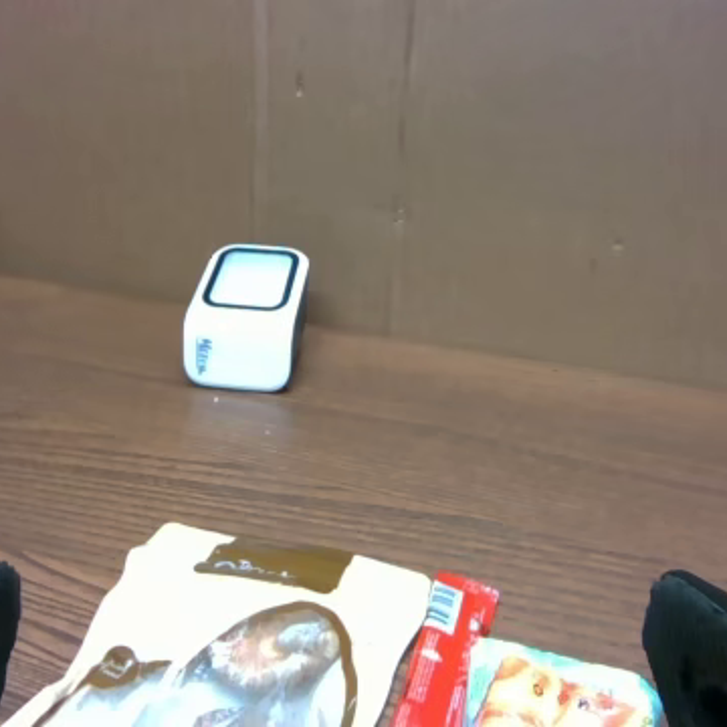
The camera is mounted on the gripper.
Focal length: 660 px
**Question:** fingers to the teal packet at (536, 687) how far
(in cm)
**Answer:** 18.1 cm

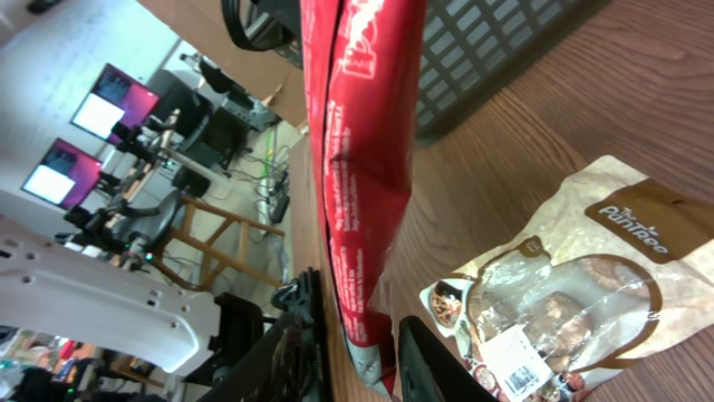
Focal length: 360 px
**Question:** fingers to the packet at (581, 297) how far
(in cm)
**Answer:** 25.2 cm

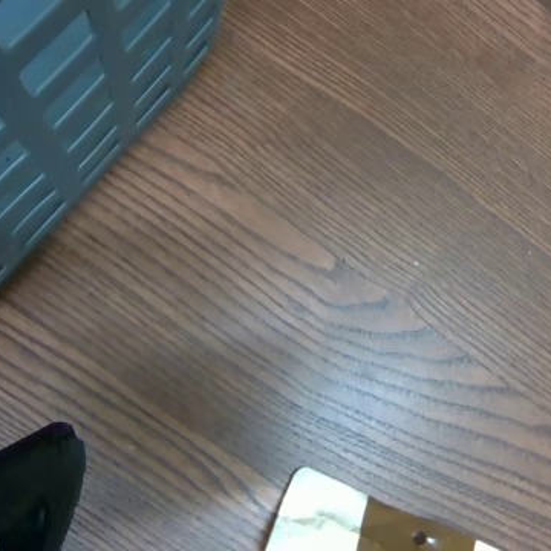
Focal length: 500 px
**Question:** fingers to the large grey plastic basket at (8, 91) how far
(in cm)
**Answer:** 12.3 cm

